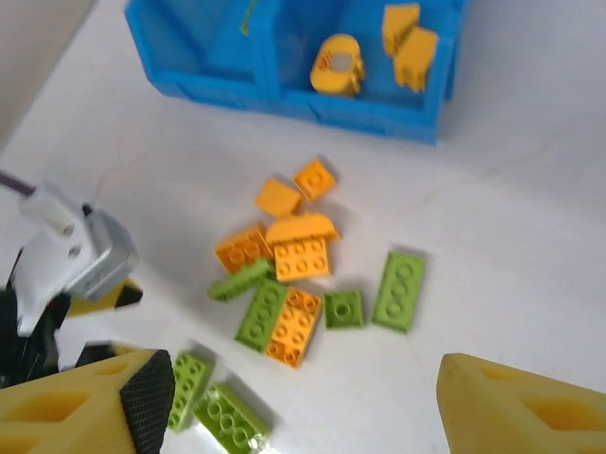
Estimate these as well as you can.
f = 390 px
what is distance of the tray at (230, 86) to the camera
approximately 0.379 m

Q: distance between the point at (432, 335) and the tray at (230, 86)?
approximately 0.292 m

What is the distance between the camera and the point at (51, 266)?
approximately 0.230 m

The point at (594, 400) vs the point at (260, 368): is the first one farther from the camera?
no

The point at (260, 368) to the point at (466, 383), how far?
approximately 0.301 m

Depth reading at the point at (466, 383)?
approximately 0.078 m

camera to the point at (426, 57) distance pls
approximately 0.352 m

